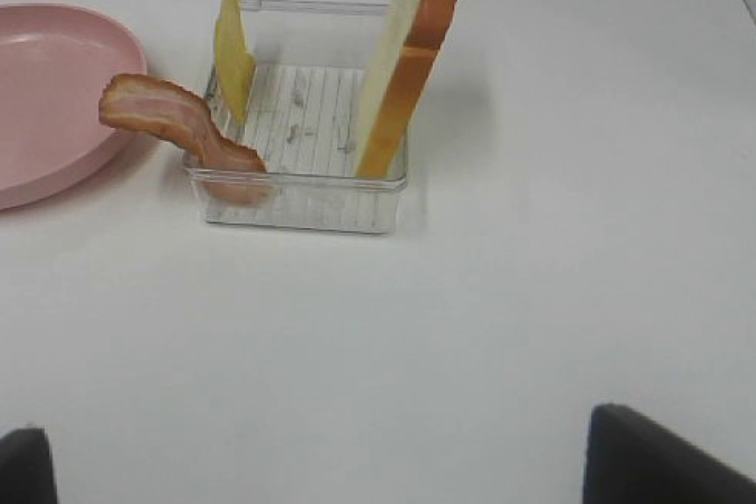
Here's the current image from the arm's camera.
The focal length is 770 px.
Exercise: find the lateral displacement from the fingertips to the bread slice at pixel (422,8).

Right by 6.7 centimetres.

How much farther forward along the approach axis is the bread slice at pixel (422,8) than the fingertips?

About 32.6 centimetres.

